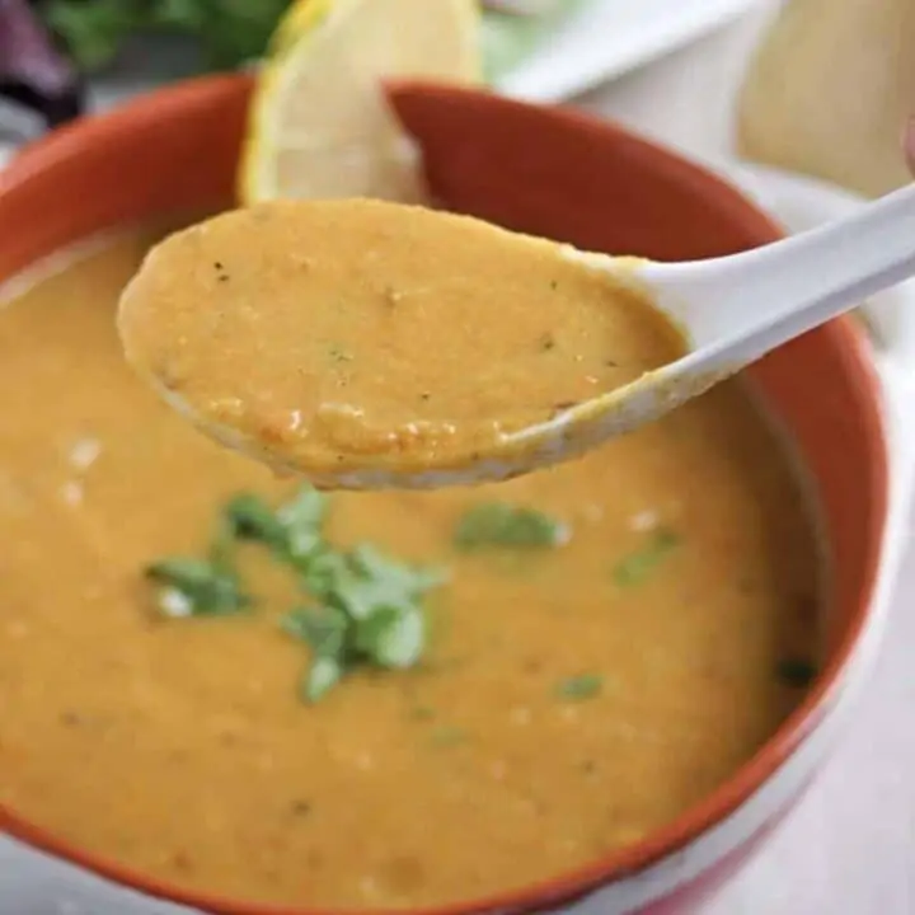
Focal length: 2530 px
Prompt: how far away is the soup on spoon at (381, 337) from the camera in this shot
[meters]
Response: It's about 0.299 meters away.

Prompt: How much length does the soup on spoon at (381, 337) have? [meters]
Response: Looks like 0.067 meters.

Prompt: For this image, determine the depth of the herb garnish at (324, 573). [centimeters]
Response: Its depth is about 35.6 centimeters.

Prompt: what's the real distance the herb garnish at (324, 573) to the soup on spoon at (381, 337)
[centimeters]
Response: 6.5 centimeters

